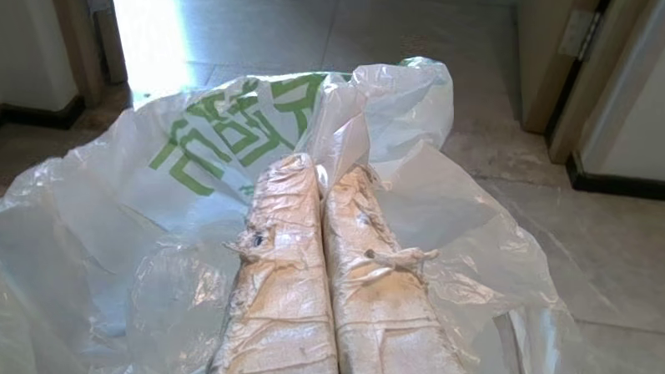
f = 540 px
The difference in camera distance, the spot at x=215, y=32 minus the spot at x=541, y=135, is thirty-two centimetres.
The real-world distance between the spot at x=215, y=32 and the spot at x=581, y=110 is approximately one hundred eight centimetres.
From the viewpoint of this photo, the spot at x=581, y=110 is one hundred twenty-four centimetres away.
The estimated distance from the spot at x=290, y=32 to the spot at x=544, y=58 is seventy-eight centimetres.
